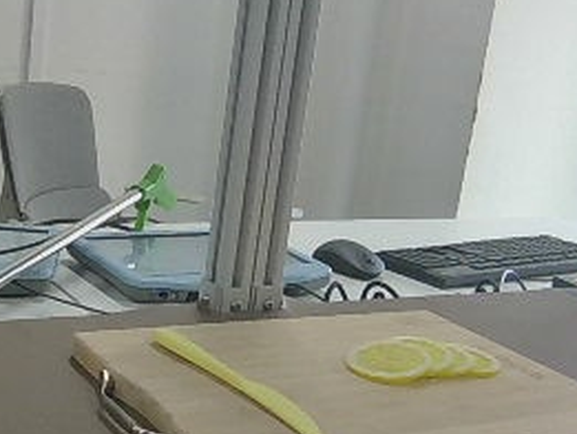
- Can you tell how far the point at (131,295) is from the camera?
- approx. 47.0 in
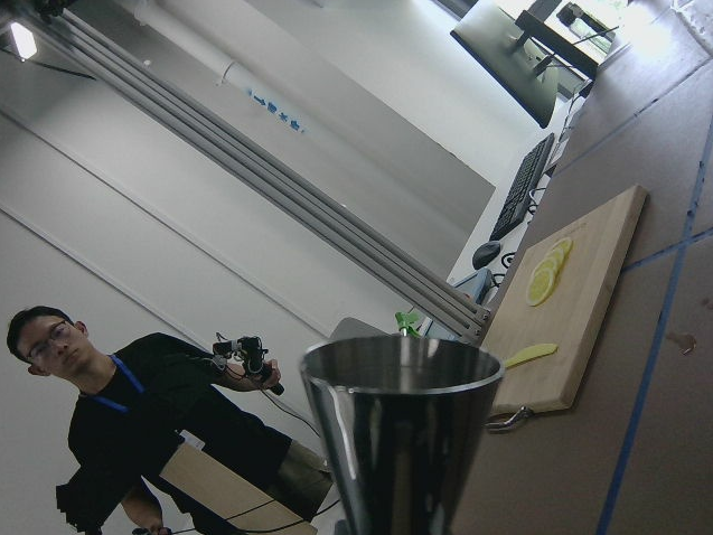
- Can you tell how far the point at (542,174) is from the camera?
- approx. 60.5 in
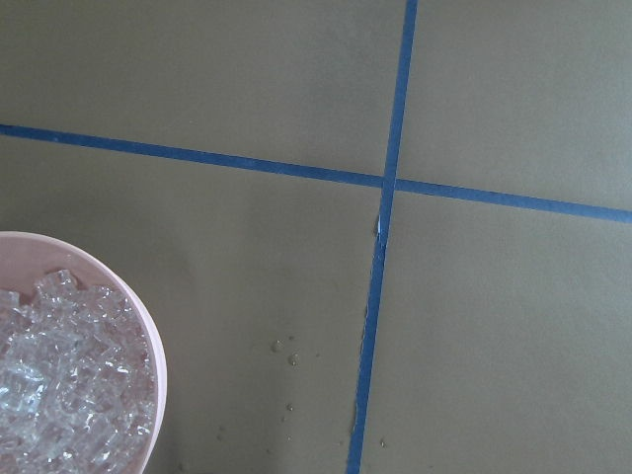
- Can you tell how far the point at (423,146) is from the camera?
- approx. 15.5 in
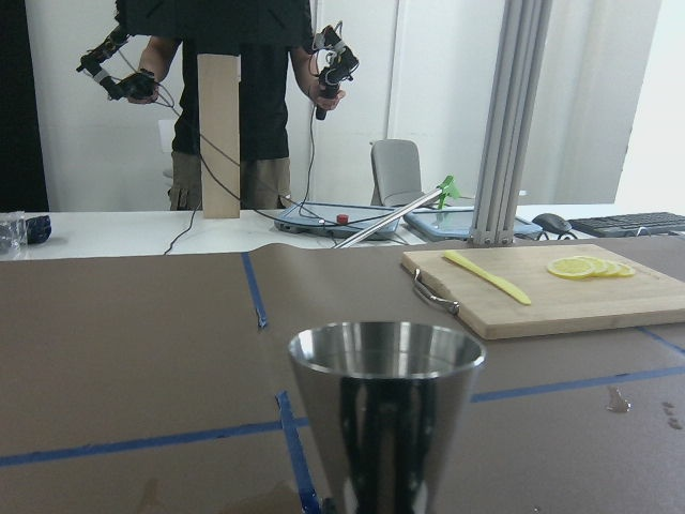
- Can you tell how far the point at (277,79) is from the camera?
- approx. 63.4 in
